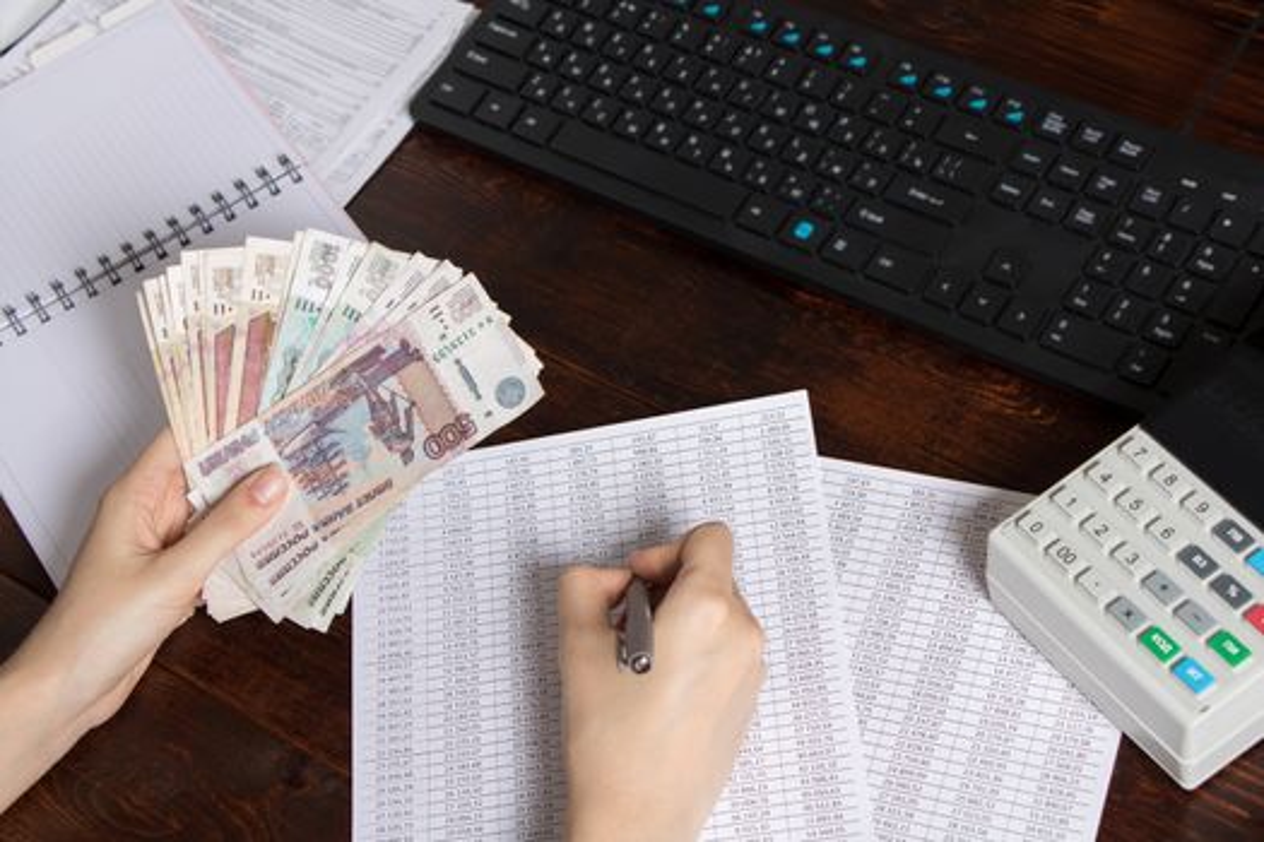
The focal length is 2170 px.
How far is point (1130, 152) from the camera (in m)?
1.124
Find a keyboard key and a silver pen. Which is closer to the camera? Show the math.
Keyboard key: pixel (648, 169), depth ≈ 117.5 cm
Silver pen: pixel (639, 629), depth ≈ 101.4 cm
Depths: 101.4 < 117.5
Answer: silver pen
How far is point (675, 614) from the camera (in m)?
1.017
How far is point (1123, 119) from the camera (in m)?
1.142
